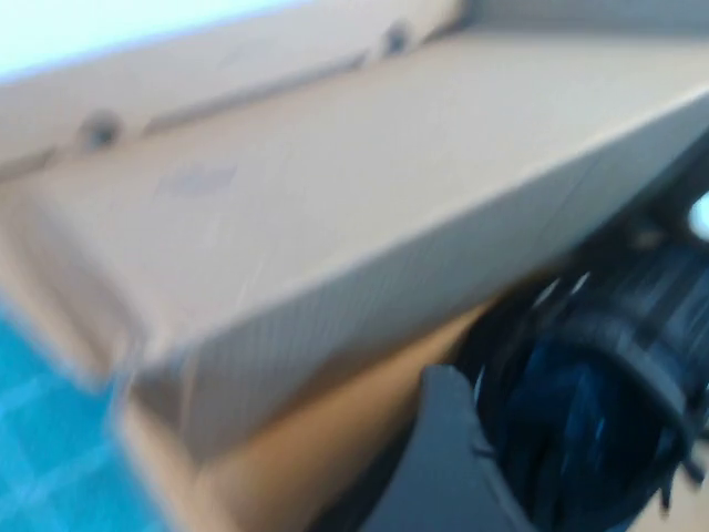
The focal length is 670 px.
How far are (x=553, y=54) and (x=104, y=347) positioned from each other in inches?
9.88

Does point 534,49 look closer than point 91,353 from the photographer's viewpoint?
No

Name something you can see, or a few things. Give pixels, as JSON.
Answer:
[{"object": "box", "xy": [276, 212]}]

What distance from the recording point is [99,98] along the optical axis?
11.94 inches

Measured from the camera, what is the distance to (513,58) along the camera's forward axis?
32.3cm

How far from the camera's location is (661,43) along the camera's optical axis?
308 mm

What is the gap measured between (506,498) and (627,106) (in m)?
0.216

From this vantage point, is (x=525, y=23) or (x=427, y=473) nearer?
(x=427, y=473)

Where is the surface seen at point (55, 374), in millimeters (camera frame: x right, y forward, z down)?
(-120, 275, 41)

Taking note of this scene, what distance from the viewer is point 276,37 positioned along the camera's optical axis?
332 millimetres

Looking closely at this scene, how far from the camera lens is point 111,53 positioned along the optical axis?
30.1 centimetres

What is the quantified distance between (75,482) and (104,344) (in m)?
0.124

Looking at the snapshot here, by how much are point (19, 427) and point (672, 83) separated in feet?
0.943

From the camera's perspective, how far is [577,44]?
0.325 meters

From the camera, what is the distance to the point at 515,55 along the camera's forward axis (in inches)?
12.76

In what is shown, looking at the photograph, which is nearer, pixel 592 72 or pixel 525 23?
pixel 592 72

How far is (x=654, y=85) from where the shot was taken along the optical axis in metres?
0.262

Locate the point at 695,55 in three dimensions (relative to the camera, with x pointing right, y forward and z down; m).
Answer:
(0.147, 0.287, -0.093)
